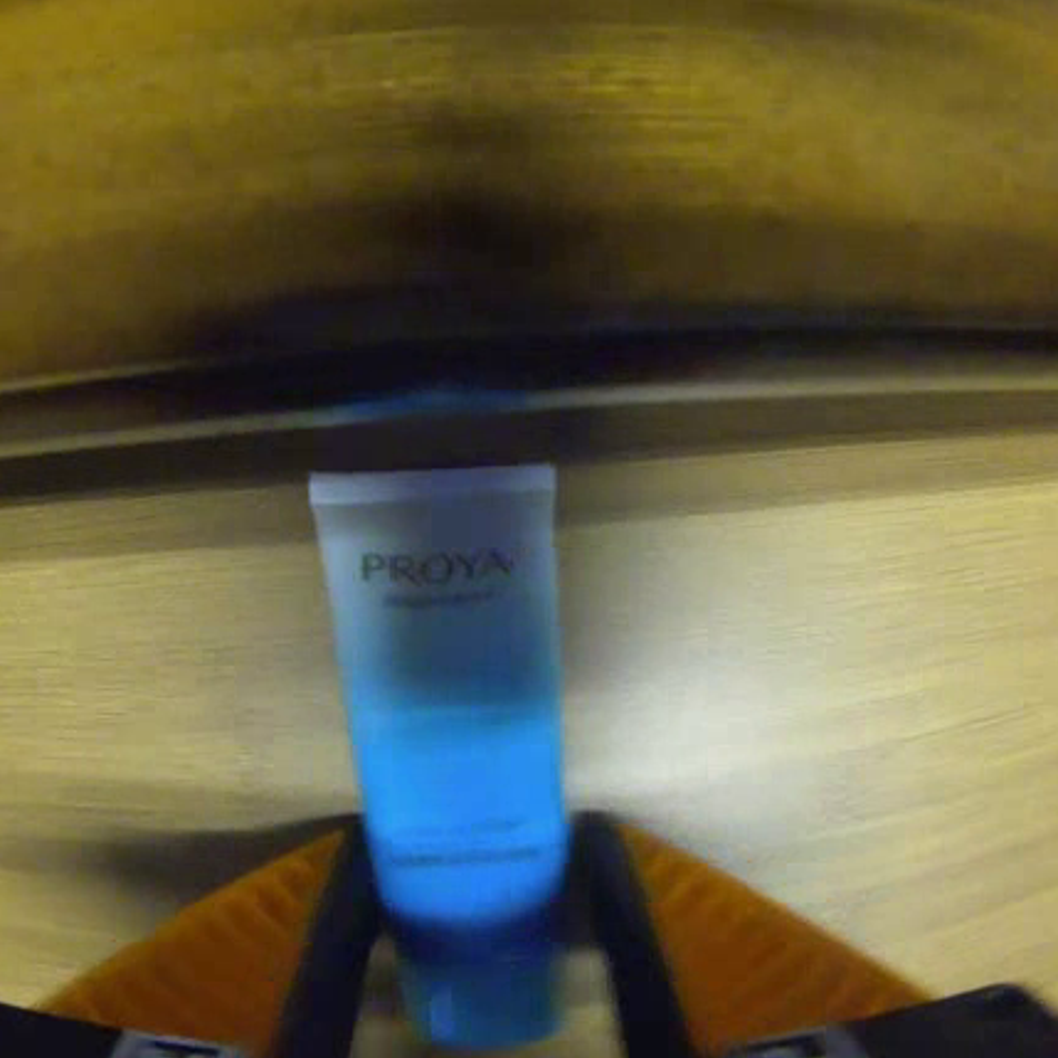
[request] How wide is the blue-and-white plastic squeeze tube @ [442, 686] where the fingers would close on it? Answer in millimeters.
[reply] My estimate is 33 mm.
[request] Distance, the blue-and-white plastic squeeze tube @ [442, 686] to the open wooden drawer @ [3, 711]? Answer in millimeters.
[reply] 106 mm or so.
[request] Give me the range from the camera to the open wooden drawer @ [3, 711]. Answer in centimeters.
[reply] Its depth is about 15.0 cm.
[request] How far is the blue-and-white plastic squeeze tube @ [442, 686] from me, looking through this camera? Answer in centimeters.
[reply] Roughly 11.8 cm from the viewpoint.
